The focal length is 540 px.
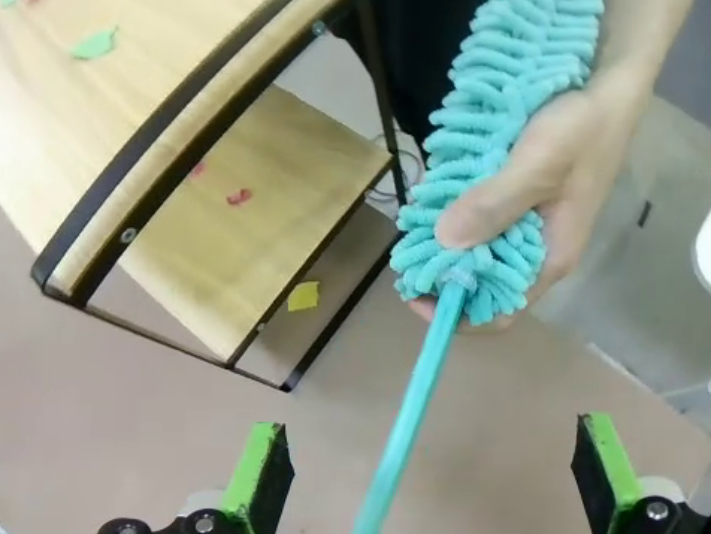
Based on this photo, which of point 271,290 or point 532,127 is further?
point 271,290

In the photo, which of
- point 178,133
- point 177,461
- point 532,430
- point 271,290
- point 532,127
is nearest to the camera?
point 532,127

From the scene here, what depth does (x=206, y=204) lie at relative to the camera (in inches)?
17.13

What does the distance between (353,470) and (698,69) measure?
61.97 inches

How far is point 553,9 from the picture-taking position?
217mm

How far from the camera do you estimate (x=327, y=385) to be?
1.730 ft

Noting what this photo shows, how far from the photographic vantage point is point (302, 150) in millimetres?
426

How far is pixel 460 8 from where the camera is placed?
17.84 inches

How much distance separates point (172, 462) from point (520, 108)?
508 mm

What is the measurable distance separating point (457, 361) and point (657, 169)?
1.143 m

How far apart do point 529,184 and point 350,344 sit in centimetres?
36.1

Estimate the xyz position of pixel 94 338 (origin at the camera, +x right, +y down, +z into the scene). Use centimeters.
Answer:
(-32.2, 8.7, 61.8)

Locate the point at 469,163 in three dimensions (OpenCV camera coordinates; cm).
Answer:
(4.6, -4.2, 21.3)

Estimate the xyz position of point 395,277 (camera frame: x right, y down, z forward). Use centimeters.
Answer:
(3.9, 1.0, 54.5)

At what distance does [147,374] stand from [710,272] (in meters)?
0.609

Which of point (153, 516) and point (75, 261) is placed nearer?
point (75, 261)

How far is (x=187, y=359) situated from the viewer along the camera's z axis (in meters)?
0.577

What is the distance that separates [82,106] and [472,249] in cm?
23.0

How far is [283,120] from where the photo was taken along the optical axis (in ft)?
1.448

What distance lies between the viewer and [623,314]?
1.229 m

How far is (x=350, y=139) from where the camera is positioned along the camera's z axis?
416mm

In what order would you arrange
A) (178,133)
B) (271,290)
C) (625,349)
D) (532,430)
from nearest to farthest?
(178,133), (271,290), (532,430), (625,349)
